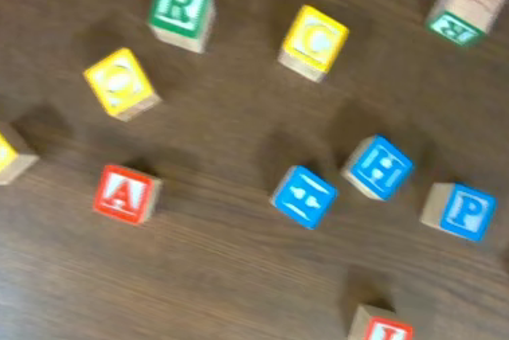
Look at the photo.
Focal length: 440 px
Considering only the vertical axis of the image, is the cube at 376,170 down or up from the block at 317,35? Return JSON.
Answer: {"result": "down"}
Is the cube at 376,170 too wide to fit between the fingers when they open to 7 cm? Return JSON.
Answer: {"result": false}
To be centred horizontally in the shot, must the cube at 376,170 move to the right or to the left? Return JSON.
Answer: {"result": "left"}
